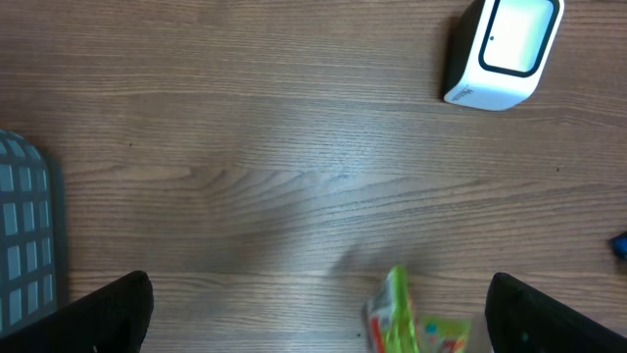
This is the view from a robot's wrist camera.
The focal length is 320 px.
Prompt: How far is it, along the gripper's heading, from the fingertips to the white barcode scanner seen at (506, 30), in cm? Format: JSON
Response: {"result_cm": 30.3}

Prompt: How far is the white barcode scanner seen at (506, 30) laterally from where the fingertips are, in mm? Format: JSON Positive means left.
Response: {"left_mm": -205}

